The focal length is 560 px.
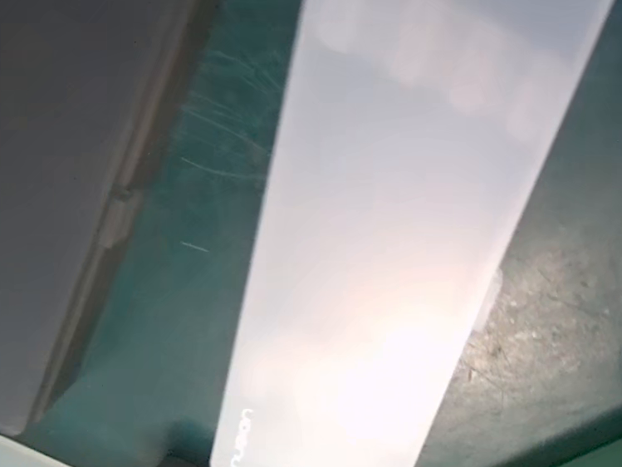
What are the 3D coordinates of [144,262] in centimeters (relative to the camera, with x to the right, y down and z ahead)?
(-5.5, 1.1, 21.8)

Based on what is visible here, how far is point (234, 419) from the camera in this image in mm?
197

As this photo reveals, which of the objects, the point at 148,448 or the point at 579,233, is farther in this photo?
the point at 148,448

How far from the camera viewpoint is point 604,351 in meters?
0.171

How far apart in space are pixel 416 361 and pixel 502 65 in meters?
0.085

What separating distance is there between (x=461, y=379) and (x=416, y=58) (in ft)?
0.344

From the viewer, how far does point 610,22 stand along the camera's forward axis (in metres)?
0.145

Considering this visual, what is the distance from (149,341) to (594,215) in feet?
0.547

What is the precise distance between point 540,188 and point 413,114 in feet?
0.153

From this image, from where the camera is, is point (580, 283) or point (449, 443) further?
point (449, 443)

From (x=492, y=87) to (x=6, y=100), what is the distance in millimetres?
132

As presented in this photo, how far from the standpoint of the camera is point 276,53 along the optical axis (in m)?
0.181

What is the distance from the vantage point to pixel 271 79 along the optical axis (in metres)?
0.184

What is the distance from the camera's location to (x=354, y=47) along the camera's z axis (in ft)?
0.497

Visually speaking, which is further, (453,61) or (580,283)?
(580,283)

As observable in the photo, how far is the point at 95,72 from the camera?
6.75 inches

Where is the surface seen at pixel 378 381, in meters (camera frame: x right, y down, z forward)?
(0.023, 0.045, 0.178)

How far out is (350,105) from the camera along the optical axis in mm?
156

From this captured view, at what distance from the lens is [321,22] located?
152mm

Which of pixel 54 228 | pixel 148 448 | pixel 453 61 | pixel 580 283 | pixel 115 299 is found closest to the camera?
pixel 453 61

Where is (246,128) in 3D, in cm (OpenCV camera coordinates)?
(-1.7, -2.9, 19.1)

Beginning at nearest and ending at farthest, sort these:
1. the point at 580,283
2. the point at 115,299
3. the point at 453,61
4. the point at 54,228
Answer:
the point at 453,61 → the point at 580,283 → the point at 54,228 → the point at 115,299

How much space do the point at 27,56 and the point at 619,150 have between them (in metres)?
0.163
